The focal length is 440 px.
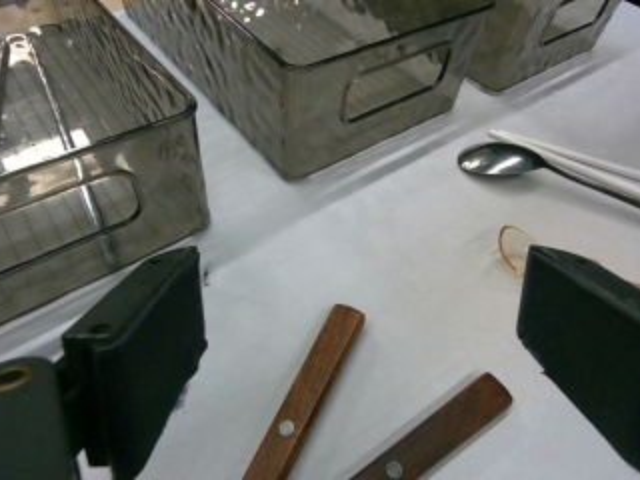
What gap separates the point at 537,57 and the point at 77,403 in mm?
375

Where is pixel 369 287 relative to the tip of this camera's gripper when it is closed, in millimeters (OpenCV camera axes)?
(13, 16, 107)

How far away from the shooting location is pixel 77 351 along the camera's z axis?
0.207 ft

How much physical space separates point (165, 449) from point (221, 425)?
0.022 metres

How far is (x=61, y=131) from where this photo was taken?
27.3 cm

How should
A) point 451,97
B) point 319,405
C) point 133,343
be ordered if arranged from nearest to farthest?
point 133,343 → point 319,405 → point 451,97

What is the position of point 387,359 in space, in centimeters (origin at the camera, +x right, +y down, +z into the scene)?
(3.1, 5.4, 19.7)

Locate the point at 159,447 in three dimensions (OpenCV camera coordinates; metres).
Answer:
(-0.063, 0.081, 0.169)

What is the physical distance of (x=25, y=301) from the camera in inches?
7.52

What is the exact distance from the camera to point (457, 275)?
228 millimetres

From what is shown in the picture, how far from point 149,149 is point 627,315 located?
0.168 meters

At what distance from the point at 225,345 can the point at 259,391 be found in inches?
1.05

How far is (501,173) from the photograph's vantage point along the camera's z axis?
0.274 meters

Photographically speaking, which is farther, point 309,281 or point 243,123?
point 243,123

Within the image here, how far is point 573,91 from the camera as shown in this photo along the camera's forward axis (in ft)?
1.138

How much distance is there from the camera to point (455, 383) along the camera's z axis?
0.631 ft

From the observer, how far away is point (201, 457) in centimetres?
16.8

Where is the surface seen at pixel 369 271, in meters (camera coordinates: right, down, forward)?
(0.026, 0.016, 0.227)

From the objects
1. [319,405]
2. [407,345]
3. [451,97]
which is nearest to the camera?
[319,405]

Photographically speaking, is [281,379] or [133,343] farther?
[281,379]

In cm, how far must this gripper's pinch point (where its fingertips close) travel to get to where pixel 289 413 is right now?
8.7

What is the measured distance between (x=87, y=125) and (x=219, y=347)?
0.589 feet

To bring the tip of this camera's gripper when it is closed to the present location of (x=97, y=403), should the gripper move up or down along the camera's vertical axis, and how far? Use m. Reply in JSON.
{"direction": "down", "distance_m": 0.016}

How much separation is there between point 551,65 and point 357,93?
173 mm

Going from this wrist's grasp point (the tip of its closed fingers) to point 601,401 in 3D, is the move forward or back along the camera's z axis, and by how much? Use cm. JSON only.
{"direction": "back", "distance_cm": 3.9}

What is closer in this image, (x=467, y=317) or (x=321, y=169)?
(x=467, y=317)

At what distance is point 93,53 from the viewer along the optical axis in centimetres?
29.4
